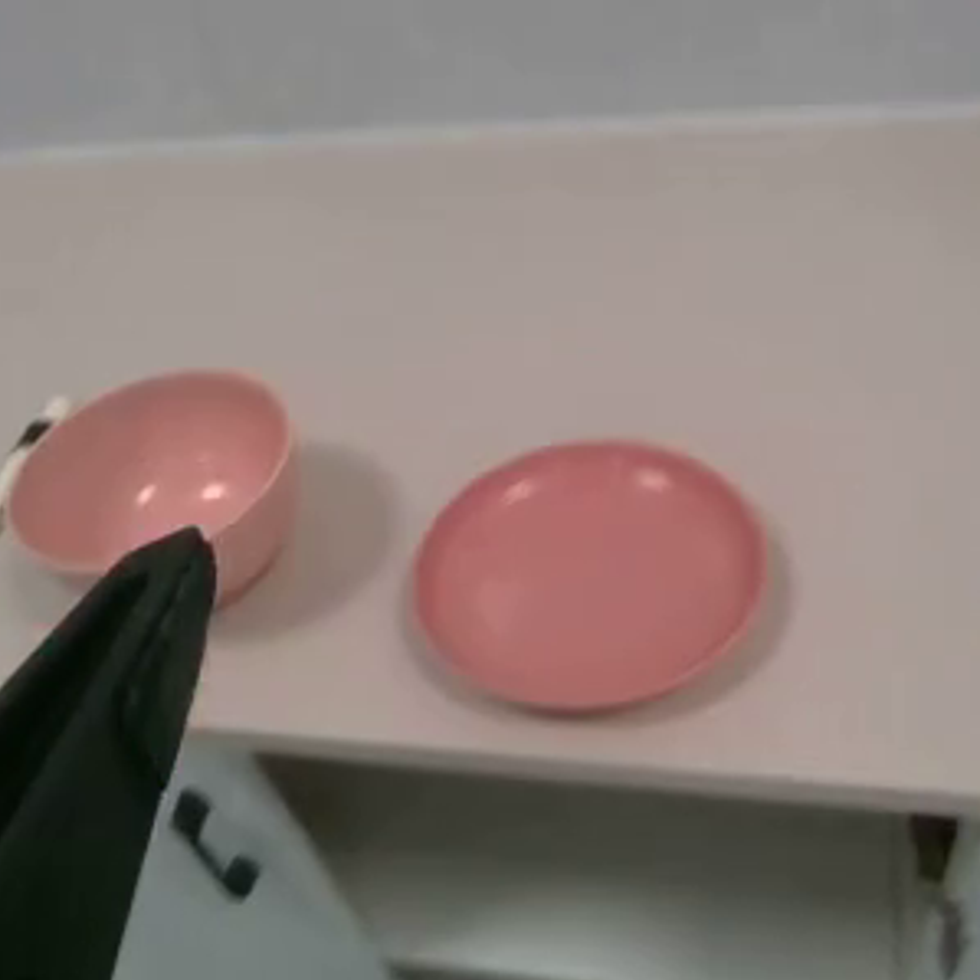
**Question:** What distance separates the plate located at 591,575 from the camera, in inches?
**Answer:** around 21.1 inches

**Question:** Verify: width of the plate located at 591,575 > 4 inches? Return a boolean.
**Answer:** true

